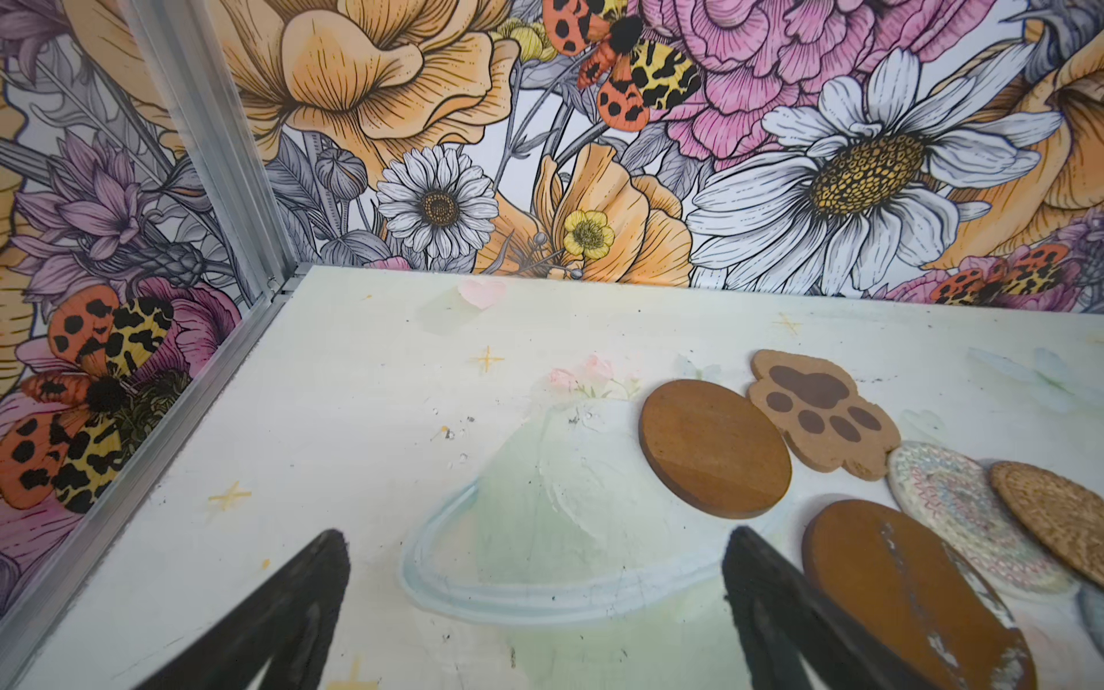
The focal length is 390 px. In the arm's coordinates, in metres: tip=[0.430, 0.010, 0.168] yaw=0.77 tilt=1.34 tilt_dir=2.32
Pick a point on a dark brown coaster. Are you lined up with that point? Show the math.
Dark brown coaster: pixel (715, 447)
Spot straight below the gripper: below the picture
Error right in the picture ~ 0.147 m
Error up in the picture ~ 0.130 m
Picture right, in the arm's axes = (cos(yaw), sin(yaw)) = (cos(0.77), sin(0.77)) = (0.718, 0.696)
Picture up, in the arm's axes = (-sin(yaw), cos(yaw)) = (-0.696, 0.718)
Move = error right * picture right + error up * picture up = 0.147 * (0.718, 0.696) + 0.130 * (-0.696, 0.718) = (0.015, 0.196) m
Target = tip + move = (0.430, 0.010) + (0.015, 0.196) = (0.445, 0.206) m
Length of the move = sqrt(0.015**2 + 0.196**2) = 0.197 m
Lined up (within 0.02 m)? 0.197 >= 0.02, so no
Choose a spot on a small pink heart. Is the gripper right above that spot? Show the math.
Small pink heart: pixel (480, 293)
Spot straight below the gripper: below the picture
Error right in the picture ~ -0.044 m
Error up in the picture ~ 0.308 m
Picture right, in the arm's axes = (cos(yaw), sin(yaw)) = (cos(0.77), sin(0.77)) = (0.718, 0.696)
Picture up, in the arm's axes = (-sin(yaw), cos(yaw)) = (-0.696, 0.718)
Move = error right * picture right + error up * picture up = -0.044 * (0.718, 0.696) + 0.308 * (-0.696, 0.718) = (-0.246, 0.191) m
Target = tip + move = (0.430, 0.010) + (-0.246, 0.191) = (0.184, 0.201) m
Length of the move = sqrt((-0.246)**2 + 0.191**2) = 0.311 m
Lined up (within 0.02 m)? 0.311 >= 0.02, so no
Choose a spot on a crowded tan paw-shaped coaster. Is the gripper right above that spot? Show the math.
Crowded tan paw-shaped coaster: pixel (837, 429)
Spot straight below the gripper: below the picture
Error right in the picture ~ 0.262 m
Error up in the picture ~ 0.153 m
Picture right, in the arm's axes = (cos(yaw), sin(yaw)) = (cos(0.77), sin(0.77)) = (0.718, 0.696)
Picture up, in the arm's axes = (-sin(yaw), cos(yaw)) = (-0.696, 0.718)
Move = error right * picture right + error up * picture up = 0.262 * (0.718, 0.696) + 0.153 * (-0.696, 0.718) = (0.082, 0.292) m
Target = tip + move = (0.430, 0.010) + (0.082, 0.292) = (0.512, 0.302) m
Length of the move = sqrt(0.082**2 + 0.292**2) = 0.303 m
Lined up (within 0.02 m)? 0.303 >= 0.02, so no
